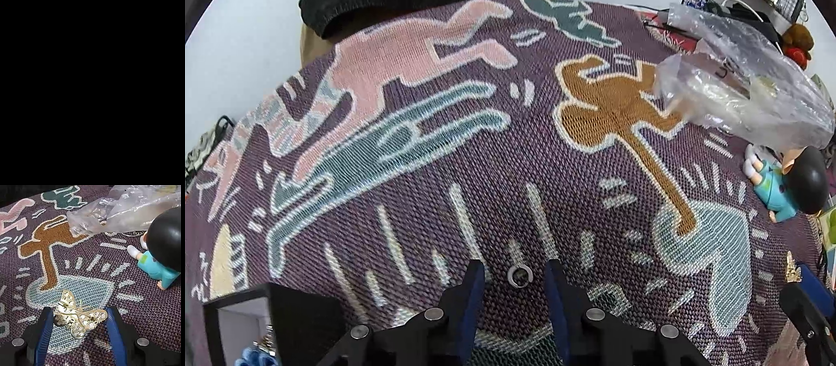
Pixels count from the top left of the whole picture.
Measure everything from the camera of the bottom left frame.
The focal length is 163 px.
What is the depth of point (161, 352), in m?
0.07
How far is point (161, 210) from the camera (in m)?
0.17
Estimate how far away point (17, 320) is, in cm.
18.7
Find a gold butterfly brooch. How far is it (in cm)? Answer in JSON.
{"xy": [78, 318], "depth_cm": 12.0}
